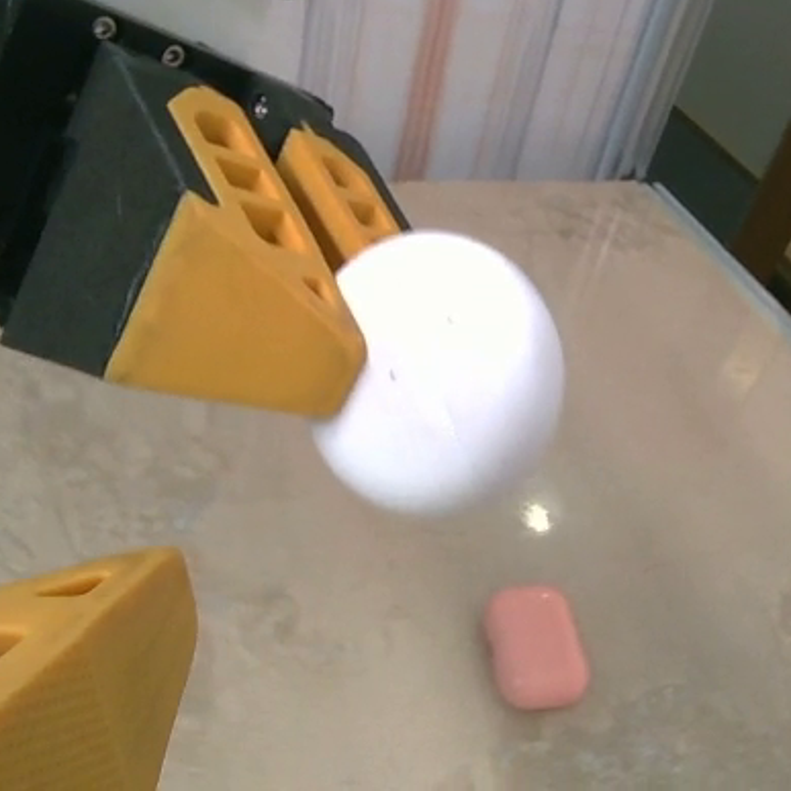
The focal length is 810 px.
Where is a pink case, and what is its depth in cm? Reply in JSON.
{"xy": [538, 659], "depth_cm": 38.2}
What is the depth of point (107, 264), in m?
0.136
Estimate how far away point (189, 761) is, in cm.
33.0
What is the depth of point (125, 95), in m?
0.138
